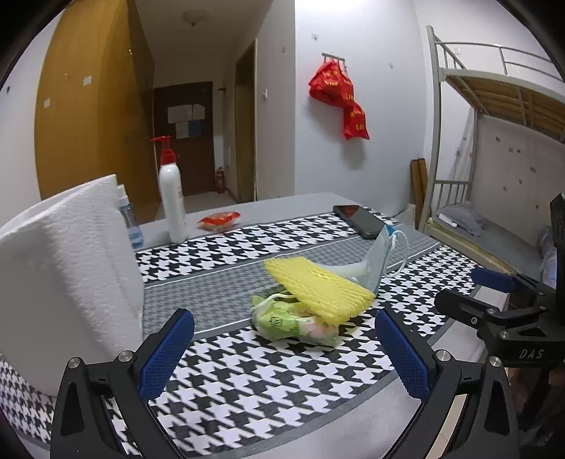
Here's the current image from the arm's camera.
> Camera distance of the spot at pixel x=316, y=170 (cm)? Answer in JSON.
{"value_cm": 145.8}
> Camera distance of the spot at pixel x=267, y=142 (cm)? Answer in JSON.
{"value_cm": 170.7}
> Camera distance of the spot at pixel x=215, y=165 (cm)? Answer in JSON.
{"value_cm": 357.2}
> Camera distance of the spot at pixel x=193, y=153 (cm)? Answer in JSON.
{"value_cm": 329.6}
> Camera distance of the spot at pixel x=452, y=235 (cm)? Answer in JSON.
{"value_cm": 108.2}
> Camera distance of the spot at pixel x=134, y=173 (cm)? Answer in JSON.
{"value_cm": 175.0}
